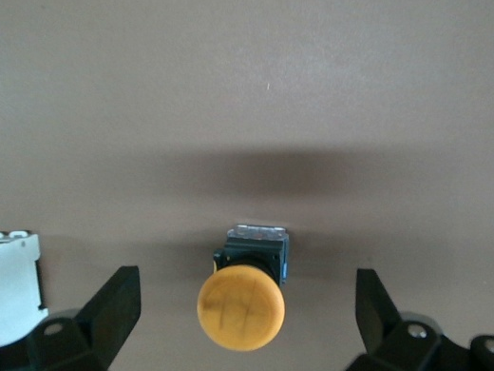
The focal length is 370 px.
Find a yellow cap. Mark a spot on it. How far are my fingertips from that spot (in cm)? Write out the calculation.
Where the fingertips would meet: at (251, 278), depth ~ 16.4 cm
Yellow cap: at (240, 302), depth ~ 15.9 cm
Ahead = object depth - fingertip depth = 15.9 - 16.4 = -0.5 cm
Right of the fingertips ~ -0.4 cm
Down from the fingertips ~ 0.9 cm
Distance = sqrt(ahead**2 + right**2 + down**2) = sqrt((-0.5)**2 + (-0.4)**2 + 0.9**2) = 1.1 cm
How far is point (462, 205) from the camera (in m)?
0.224
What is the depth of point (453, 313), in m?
0.230
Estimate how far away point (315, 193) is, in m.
0.230
